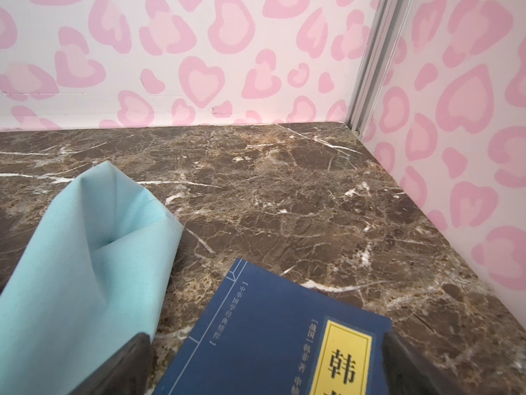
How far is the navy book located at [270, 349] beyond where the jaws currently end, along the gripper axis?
about 0.041 meters
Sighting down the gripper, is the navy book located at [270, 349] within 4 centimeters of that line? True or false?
false
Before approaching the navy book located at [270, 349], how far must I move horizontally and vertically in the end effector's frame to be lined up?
right: 0.005 meters, then down: 0.077 meters
